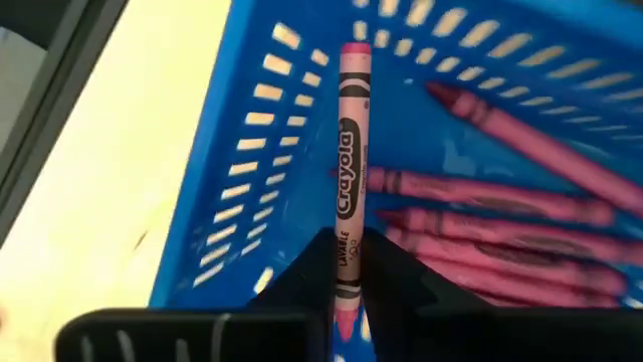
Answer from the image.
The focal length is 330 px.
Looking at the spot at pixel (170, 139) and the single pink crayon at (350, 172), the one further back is the spot at pixel (170, 139).
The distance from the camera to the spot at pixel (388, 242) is 0.091 m.
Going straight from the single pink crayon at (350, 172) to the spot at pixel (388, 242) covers 0.022 m.
